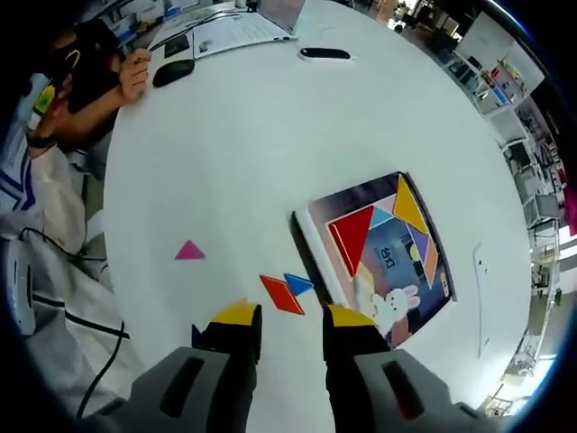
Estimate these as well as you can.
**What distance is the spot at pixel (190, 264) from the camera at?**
19.0 cm, roughly.

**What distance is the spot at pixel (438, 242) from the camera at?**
20.0 cm, roughly.

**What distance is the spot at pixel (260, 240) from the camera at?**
20.4 cm, roughly.

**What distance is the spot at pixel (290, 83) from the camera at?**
27.0 cm, roughly.

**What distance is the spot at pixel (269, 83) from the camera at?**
26.6 cm, roughly.

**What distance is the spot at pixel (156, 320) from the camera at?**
16.7 cm, roughly.

